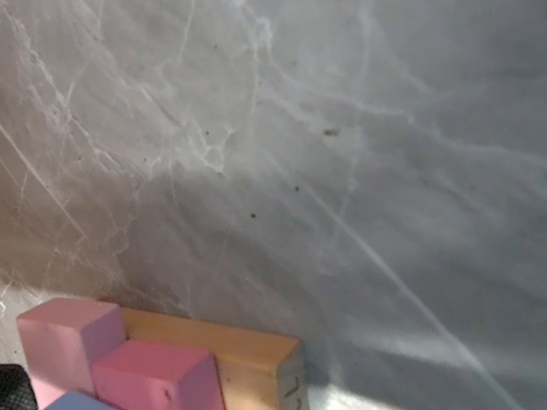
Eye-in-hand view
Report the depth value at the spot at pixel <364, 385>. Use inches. 4.1 inches
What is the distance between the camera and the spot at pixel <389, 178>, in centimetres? 9.3 centimetres
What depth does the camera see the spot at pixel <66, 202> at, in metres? 0.140 metres
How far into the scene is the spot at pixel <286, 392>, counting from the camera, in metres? 0.102 metres
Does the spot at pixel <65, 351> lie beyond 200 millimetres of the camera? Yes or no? No
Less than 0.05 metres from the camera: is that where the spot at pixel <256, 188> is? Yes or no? No
